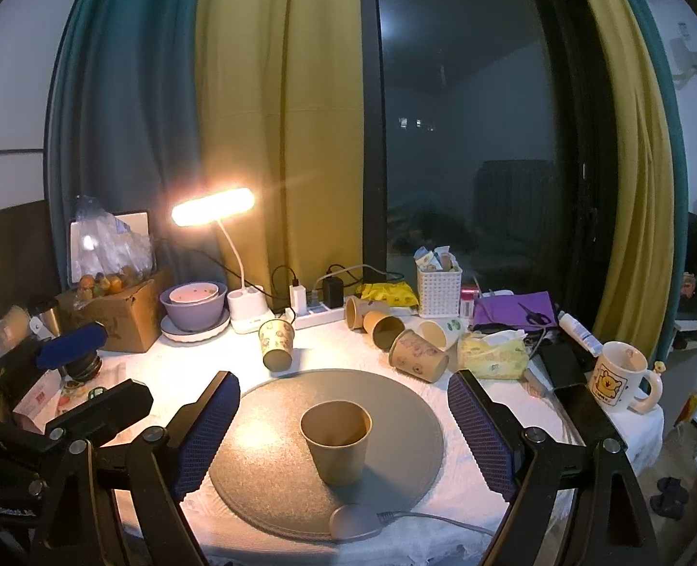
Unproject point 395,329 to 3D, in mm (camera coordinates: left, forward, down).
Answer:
(-92, 581, 92)

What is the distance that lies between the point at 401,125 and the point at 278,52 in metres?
0.369

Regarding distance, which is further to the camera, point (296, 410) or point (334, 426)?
point (296, 410)

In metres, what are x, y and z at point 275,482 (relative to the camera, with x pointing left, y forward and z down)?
(0.084, 0.283, 0.231)

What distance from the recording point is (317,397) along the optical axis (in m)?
0.437

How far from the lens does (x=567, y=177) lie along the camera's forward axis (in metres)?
0.881

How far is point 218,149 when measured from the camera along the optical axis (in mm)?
550

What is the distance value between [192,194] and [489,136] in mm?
871

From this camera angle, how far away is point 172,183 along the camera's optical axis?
24.14 inches

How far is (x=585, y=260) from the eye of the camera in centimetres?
85.6

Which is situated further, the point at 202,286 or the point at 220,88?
the point at 202,286

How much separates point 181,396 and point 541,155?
131.7cm

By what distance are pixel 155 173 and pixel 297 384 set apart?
61.6 cm

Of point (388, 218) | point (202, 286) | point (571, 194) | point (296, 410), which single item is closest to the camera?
point (296, 410)

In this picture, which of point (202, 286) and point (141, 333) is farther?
point (202, 286)

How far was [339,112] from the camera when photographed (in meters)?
0.565

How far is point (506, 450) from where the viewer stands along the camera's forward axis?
67mm

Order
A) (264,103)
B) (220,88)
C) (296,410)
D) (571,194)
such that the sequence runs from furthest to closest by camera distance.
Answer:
(571,194) > (264,103) > (220,88) > (296,410)

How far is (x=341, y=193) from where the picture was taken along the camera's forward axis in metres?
0.654

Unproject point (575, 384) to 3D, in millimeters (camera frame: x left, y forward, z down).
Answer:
(-386, 373, 168)

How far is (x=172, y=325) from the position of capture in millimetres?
608

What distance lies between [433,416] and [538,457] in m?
0.360

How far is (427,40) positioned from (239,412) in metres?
1.029
